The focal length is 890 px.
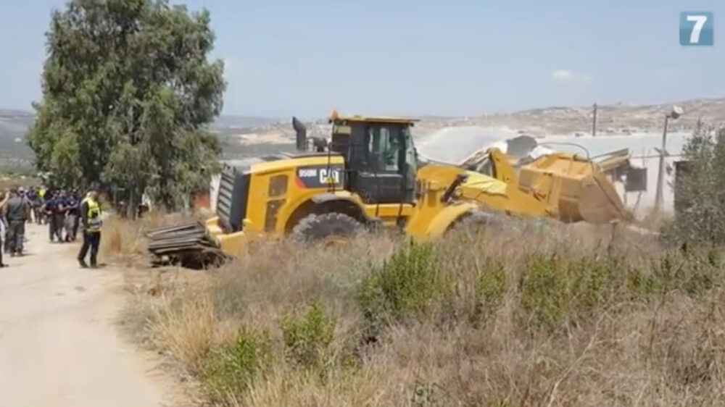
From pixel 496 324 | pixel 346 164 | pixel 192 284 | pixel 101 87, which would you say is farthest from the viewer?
pixel 101 87

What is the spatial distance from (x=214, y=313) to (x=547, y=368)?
448 centimetres

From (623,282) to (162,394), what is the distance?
13.6ft

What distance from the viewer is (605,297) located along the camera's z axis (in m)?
7.43

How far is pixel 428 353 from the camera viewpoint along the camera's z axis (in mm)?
6566

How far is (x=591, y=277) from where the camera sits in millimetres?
7719

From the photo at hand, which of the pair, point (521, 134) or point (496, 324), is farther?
point (521, 134)

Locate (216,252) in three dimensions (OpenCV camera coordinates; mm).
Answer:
(-2447, 820, 14984)

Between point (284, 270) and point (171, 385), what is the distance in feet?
9.67

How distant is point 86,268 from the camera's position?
53.4ft

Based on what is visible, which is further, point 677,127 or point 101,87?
point 677,127

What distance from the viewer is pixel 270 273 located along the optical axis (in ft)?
35.8

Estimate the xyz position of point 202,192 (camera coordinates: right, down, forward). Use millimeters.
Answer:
(-6092, -401, 34094)

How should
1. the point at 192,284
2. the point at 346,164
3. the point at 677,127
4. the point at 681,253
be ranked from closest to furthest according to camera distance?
the point at 681,253 → the point at 192,284 → the point at 346,164 → the point at 677,127

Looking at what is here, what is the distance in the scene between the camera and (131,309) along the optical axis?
37.3ft

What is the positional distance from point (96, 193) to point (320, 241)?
5817 mm

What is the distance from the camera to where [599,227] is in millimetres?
13914

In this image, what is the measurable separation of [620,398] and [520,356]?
0.85m

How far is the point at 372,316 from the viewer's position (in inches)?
323

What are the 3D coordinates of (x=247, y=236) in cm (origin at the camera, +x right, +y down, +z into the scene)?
(-185, 53, 1441)

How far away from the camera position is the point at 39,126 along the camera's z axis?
3438cm

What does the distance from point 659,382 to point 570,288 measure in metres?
2.02
